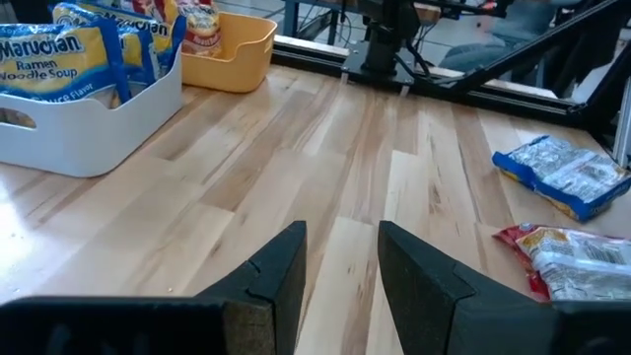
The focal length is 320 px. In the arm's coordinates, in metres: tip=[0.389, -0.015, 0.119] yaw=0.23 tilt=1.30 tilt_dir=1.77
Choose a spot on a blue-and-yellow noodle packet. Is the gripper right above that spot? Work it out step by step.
Blue-and-yellow noodle packet: pixel (575, 177)
Where the gripper would land: below the picture
Gap right in the picture ≈ 0.291 m
Gap up in the picture ≈ 0.213 m
Picture right, in the arm's axes = (cos(yaw), sin(yaw)) = (cos(0.23), sin(0.23)) = (0.974, 0.228)
Picture up, in the arm's axes = (-sin(yaw), cos(yaw)) = (-0.228, 0.974)
Move = gap right × picture right + gap up × picture up = 0.291 × (0.974, 0.228) + 0.213 × (-0.228, 0.974) = (0.235, 0.274) m
Goal = tip + move = (0.389, -0.015) + (0.235, 0.274) = (0.624, 0.259) m
Distance to move = √(0.235² + 0.274²) = 0.361 m
Lined up (within 0.02 m)? 0.361 ≥ 0.02, so no
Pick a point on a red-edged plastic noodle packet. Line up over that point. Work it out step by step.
Red-edged plastic noodle packet: pixel (575, 261)
Where the gripper would land: below the picture
Gap right in the picture ≈ 0.203 m
Gap up in the picture ≈ 0.086 m
Picture right, in the arm's axes = (cos(yaw), sin(yaw)) = (cos(0.23), sin(0.23)) = (0.974, 0.228)
Picture up, in the arm's axes = (-sin(yaw), cos(yaw)) = (-0.228, 0.974)
Move = gap right × picture right + gap up × picture up = 0.203 × (0.974, 0.228) + 0.086 × (-0.228, 0.974) = (0.178, 0.130) m
Goal = tip + move = (0.389, -0.015) + (0.178, 0.130) = (0.567, 0.115) m
Distance to move = √(0.178² + 0.130²) = 0.220 m
Already lined up (within 0.02 m)? 0.220 ≥ 0.02, so no
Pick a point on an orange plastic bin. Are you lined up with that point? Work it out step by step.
Orange plastic bin: pixel (233, 72)
Where the gripper would land: below the picture
Gap right in the picture ≈ -0.120 m
Gap up in the picture ≈ 0.364 m
Picture right, in the arm's axes = (cos(yaw), sin(yaw)) = (cos(0.23), sin(0.23)) = (0.974, 0.228)
Picture up, in the arm's axes = (-sin(yaw), cos(yaw)) = (-0.228, 0.974)
Move = gap right × picture right + gap up × picture up = -0.120 × (0.974, 0.228) + 0.364 × (-0.228, 0.974) = (-0.200, 0.327) m
Goal = tip + move = (0.389, -0.015) + (-0.200, 0.327) = (0.189, 0.312) m
Distance to move = √((-0.200)² + 0.327²) = 0.383 m
Lined up (within 0.02 m)? 0.383 ≥ 0.02, so no
